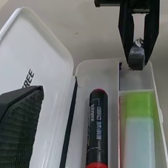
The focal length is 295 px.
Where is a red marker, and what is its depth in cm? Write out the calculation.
Pixel: (95, 148)
Opposite edges: (87, 150), (107, 150)
Size in the image = 107 - 87 = 20 px
Real size ≈ 1.7 cm
Depth = focal length × real size / size in the image = 295 × 1.7 / 20 = 25.1 cm
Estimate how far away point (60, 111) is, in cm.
29.1
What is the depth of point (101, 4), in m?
0.325
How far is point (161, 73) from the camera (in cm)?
34.2
